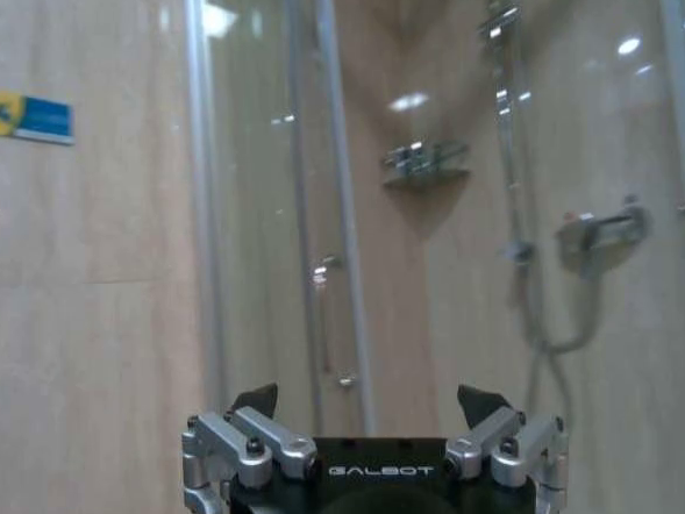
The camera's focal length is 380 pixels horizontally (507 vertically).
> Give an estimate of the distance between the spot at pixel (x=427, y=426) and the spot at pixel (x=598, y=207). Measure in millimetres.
720mm
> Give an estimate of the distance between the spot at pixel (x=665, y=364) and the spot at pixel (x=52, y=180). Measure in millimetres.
1345mm
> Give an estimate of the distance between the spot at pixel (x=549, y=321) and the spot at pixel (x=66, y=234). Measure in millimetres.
1164mm
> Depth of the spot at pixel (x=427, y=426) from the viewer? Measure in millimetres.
1274mm
